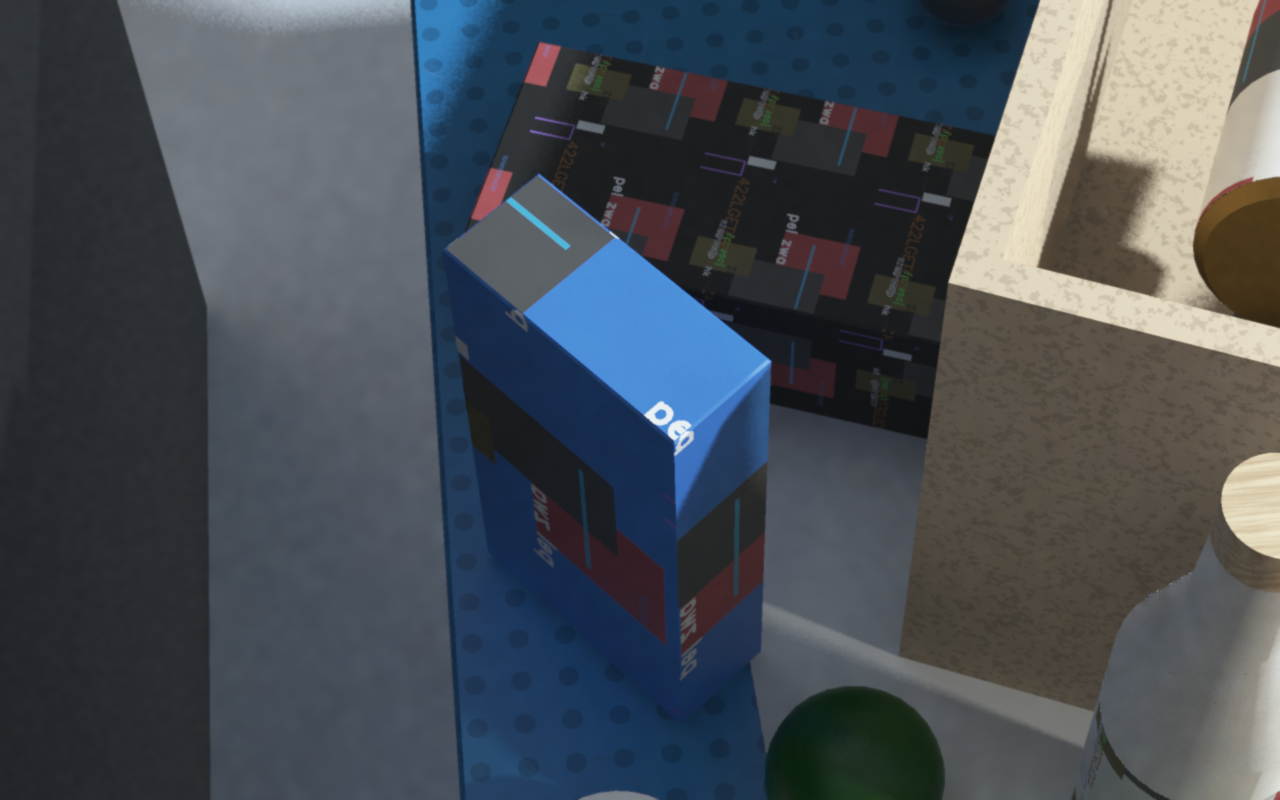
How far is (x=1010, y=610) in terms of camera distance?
0.82m

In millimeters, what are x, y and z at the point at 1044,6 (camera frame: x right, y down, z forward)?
(114, -111, 736)

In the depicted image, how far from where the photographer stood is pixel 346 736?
159.6cm

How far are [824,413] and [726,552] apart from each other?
142 mm

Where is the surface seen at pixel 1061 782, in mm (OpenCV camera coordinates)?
(137, 124, 848)

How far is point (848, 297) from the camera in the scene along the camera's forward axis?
2.874 ft

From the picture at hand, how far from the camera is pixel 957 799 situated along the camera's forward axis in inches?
33.29

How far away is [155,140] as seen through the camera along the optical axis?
5.254ft

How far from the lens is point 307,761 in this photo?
62.51 inches

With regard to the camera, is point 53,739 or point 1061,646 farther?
point 53,739

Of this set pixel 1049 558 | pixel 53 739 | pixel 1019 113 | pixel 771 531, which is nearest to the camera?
pixel 1019 113

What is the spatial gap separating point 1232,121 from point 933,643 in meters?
0.19

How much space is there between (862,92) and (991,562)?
264 millimetres

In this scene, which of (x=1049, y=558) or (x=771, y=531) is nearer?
(x=1049, y=558)

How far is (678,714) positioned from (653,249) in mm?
158

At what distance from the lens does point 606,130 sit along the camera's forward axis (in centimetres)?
91.6

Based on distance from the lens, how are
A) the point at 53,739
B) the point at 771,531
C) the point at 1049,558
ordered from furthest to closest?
the point at 53,739, the point at 771,531, the point at 1049,558

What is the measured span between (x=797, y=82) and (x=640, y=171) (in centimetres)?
12.5

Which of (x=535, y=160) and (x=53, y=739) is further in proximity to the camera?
(x=53, y=739)

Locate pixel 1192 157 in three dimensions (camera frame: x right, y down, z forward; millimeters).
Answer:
(207, -91, 977)

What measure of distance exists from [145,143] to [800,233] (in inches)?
29.98

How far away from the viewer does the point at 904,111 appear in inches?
39.28

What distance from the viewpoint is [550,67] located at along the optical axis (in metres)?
0.93
